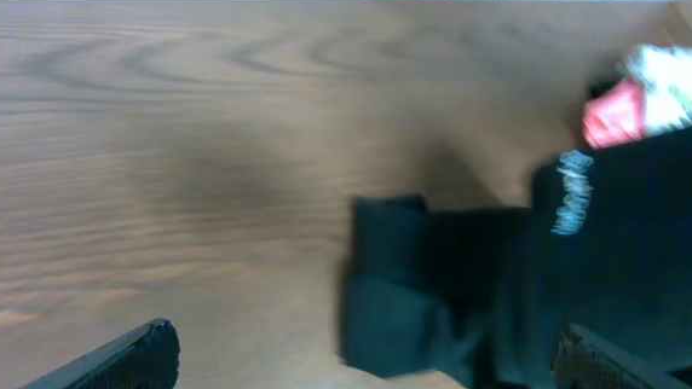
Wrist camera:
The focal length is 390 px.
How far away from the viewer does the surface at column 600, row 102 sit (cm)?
Close to 58.7 centimetres.

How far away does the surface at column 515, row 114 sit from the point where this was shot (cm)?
Estimated at 53.9 centimetres.

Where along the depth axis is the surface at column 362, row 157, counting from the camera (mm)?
It's 448 millimetres away.

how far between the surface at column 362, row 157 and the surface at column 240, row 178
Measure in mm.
Straight line: 136 millimetres.

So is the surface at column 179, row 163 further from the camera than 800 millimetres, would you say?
no

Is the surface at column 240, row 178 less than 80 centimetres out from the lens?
yes

